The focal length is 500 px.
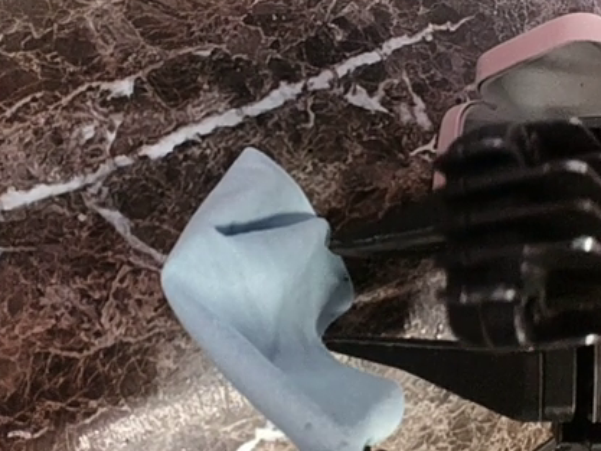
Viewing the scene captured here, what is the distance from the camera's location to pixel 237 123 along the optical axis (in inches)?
6.92

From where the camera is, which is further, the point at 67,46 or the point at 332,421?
the point at 67,46

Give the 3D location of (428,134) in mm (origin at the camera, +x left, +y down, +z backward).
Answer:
(-57, -40, -212)

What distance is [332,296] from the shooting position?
183 millimetres

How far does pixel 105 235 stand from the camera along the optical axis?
15.6 centimetres

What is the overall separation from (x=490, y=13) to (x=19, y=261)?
0.804 feet

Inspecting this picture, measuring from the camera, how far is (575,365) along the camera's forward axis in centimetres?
12.3

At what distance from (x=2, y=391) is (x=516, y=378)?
162 millimetres

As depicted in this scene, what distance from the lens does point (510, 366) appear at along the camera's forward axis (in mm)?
129

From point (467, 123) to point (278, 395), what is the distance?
0.160 m

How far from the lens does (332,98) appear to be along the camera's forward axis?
192 mm

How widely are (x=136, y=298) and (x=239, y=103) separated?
0.078 m

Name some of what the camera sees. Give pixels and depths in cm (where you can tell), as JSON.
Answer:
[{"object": "pink case", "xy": [575, 69], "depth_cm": 16.6}, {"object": "light-blue cloth", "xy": [265, 307]}]

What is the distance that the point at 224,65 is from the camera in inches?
6.83

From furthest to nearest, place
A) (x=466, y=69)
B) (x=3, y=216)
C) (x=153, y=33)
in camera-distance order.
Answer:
(x=466, y=69) → (x=153, y=33) → (x=3, y=216)

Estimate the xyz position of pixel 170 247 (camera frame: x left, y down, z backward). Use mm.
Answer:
(44, 7, -165)

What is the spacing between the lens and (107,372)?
155 mm

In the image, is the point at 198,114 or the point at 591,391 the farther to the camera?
the point at 198,114
